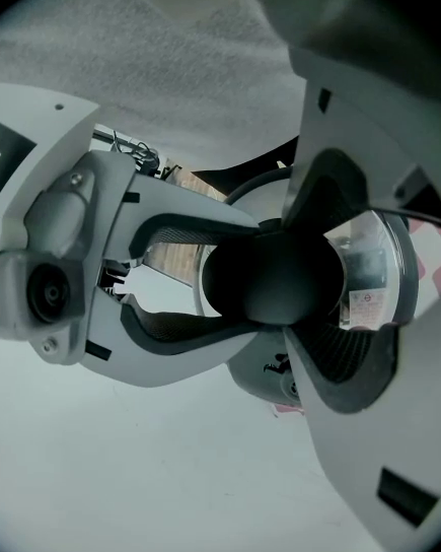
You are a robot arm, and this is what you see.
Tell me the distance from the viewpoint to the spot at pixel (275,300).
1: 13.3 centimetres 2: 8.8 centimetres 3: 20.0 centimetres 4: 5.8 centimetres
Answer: 2
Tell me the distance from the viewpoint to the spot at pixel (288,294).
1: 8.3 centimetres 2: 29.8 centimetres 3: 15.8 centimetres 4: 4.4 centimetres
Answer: 1
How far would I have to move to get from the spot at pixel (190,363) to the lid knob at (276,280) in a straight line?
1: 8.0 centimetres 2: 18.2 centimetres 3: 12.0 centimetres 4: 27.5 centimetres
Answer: 1
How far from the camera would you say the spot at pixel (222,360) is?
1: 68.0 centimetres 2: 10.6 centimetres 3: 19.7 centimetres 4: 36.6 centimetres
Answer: 2
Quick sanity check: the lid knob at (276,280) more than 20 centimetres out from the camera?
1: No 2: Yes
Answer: 1
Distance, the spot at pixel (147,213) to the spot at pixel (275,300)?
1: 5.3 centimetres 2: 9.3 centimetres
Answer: 2
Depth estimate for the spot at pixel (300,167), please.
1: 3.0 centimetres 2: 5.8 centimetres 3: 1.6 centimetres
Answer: 2
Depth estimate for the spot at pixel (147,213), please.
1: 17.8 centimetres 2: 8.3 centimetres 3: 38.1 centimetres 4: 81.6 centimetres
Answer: 2
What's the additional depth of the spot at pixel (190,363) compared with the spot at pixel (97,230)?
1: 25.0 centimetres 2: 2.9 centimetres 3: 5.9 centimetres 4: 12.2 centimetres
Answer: 2
